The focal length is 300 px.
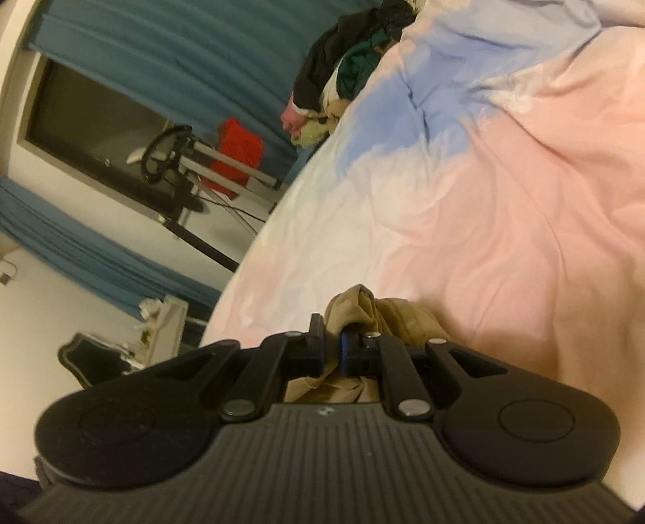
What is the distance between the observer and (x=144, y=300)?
171.1 centimetres

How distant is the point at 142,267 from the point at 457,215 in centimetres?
190.9

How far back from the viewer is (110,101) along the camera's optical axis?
4.115 ft

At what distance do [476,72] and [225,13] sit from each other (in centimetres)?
141.4

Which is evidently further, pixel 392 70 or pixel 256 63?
pixel 256 63

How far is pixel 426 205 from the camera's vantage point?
9.68 inches

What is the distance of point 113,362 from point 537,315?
194.1cm

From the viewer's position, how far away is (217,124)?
132.1cm

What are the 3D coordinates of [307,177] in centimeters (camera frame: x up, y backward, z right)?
(13.0, -52.1, -3.7)

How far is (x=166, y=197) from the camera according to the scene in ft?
5.451

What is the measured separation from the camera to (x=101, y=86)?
118.4 centimetres

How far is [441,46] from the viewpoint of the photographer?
0.301 meters

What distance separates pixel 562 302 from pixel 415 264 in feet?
0.405

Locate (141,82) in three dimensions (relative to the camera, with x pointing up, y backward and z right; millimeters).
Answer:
(838, -1100, -928)

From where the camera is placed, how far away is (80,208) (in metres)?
1.432

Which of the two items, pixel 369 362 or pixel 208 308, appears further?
pixel 208 308

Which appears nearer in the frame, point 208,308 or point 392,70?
point 392,70
